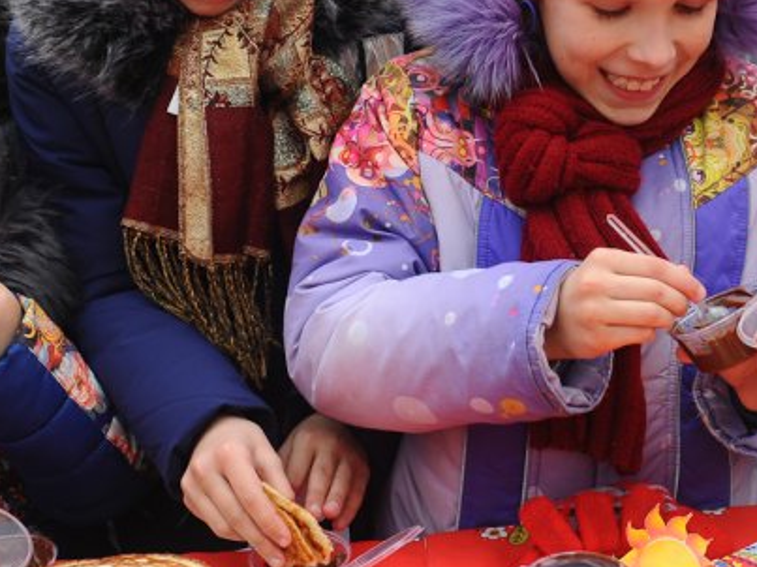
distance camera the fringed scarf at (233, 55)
1.37m
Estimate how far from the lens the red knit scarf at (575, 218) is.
1.28m
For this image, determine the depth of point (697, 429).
1.39m
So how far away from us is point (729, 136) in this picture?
1.36m
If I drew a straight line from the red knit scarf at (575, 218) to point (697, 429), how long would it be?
0.23m
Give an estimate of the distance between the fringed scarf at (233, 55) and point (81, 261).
0.23m
